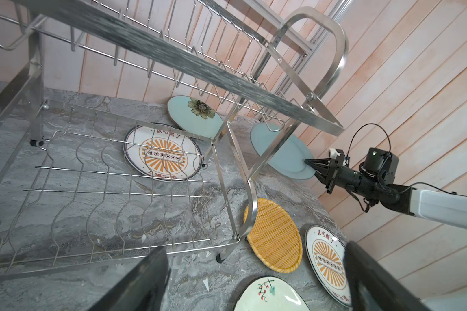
With pixel columns counted from the left edge, is the steel dish rack near 108,211's column minus the centre column positive or negative?

negative

If the robot kept only the right half of the image, would the part of the steel dish rack near 108,211 still be visible?

no

